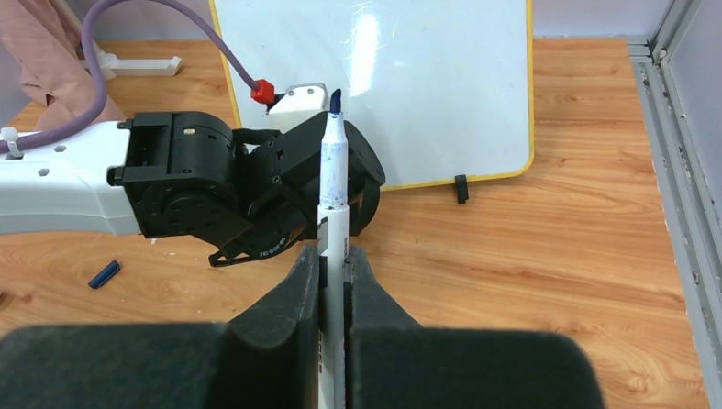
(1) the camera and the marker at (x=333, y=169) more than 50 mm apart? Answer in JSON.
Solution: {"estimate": true}
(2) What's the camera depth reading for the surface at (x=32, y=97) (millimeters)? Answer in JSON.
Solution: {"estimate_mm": 771}
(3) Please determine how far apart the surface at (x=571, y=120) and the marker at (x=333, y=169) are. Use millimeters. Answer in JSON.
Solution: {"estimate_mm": 536}
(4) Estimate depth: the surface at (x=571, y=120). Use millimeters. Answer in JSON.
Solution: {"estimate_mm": 548}
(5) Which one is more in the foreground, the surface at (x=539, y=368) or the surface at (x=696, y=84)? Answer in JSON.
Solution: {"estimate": "surface at (x=539, y=368)"}
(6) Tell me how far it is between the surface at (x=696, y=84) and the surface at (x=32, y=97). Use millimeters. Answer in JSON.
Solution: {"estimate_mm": 1155}
